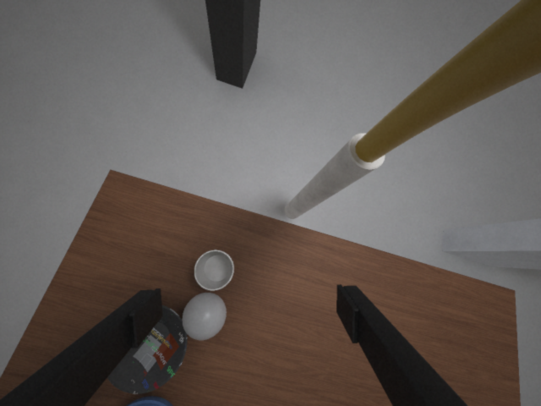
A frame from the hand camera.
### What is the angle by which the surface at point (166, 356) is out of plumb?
~51°

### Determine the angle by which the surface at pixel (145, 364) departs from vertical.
~50°

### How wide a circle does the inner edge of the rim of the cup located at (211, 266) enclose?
~6 cm

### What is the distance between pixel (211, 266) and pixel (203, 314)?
~9 cm

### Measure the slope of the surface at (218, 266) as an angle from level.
~0°

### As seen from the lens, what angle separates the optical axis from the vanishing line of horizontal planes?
~74°

